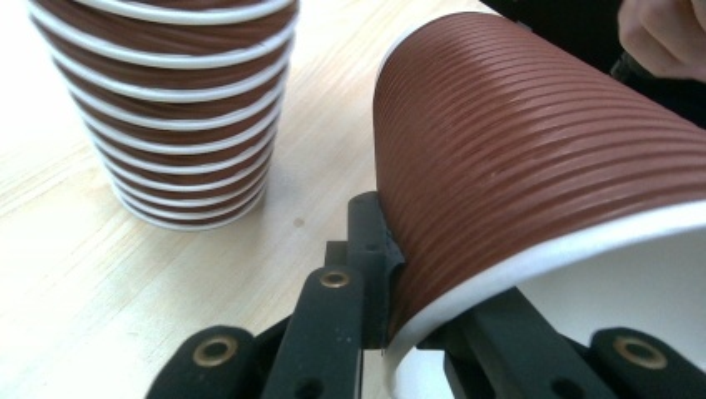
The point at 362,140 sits 0.27 m from the camera.
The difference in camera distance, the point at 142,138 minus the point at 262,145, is -0.04 m.
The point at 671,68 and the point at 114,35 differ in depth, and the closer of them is the point at 114,35.
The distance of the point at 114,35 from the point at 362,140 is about 0.19 m.
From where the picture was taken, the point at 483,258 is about 0.07 m away.
